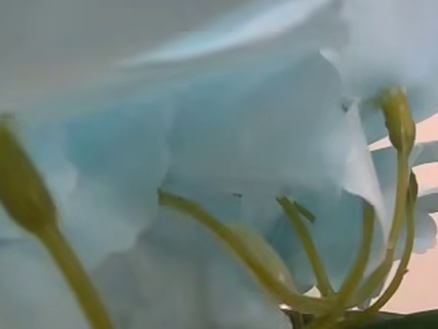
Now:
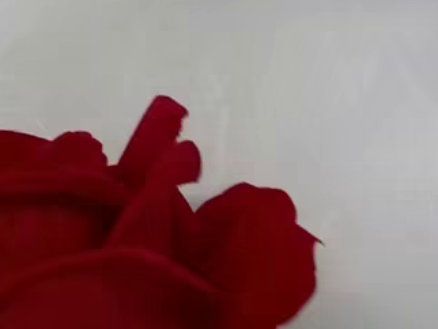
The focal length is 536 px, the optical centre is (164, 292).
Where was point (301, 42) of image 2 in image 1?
out of view
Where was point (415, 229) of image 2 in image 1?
out of view
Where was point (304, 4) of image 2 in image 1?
out of view
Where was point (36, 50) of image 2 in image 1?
out of view
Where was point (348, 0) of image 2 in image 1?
out of view
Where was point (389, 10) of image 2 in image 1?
out of view
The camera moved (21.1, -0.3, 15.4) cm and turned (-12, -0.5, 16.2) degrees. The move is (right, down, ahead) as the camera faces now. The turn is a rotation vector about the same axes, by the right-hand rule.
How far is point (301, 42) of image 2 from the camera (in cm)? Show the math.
Same point in image 1: out of view, so can't triangulate
Estimated depth ~ 12.8 cm
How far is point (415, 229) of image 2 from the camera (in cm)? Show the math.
Same point in image 1: out of view, so can't triangulate
Estimated depth ~ 13.5 cm
